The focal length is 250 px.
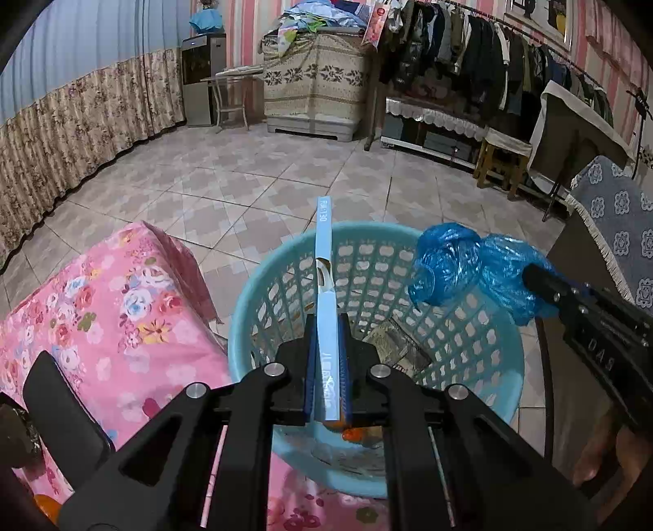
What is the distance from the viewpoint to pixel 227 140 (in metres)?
1.786

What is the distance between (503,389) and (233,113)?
8.882ft

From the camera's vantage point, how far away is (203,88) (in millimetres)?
1837

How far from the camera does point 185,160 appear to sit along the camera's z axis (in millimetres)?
1521

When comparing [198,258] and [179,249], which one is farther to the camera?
[198,258]

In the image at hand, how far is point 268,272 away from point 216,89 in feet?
8.427

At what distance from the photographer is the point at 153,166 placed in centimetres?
147.1

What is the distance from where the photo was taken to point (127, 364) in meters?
0.151

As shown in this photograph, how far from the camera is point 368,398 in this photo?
6.4 cm

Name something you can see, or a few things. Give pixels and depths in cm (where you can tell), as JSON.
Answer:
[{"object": "pink flowered cloth", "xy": [102, 311]}, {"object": "crumpled blue plastic bag", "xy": [461, 272], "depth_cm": 16.0}, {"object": "flat light-blue box", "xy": [327, 294], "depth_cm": 11.3}, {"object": "pale blue plastic basket", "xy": [502, 368], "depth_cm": 17.5}, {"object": "floor", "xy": [245, 184], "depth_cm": 127.7}, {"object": "draped cabinet", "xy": [314, 90], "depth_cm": 155.0}]

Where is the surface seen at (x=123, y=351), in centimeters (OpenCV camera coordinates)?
(-17.9, 8.0, 15.9)

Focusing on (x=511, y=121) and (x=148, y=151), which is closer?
(x=511, y=121)

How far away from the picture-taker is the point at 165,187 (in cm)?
124.9

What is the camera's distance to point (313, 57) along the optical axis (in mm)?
1364

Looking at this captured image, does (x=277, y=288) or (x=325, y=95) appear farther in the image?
(x=325, y=95)

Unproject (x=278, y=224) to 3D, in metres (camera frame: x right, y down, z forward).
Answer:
(-0.202, -0.154, 1.054)

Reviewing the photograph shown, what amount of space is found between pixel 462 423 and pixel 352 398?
1.26 inches

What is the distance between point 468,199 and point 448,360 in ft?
4.688
